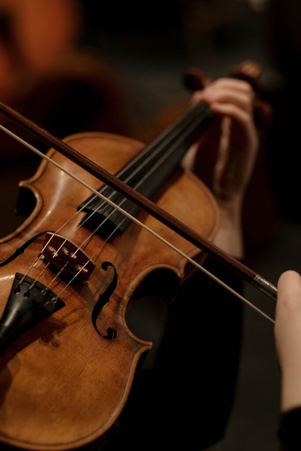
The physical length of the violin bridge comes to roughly 4 centimeters.
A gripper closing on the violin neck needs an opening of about 3 centimeters.
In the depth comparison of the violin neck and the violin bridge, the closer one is the violin bridge.
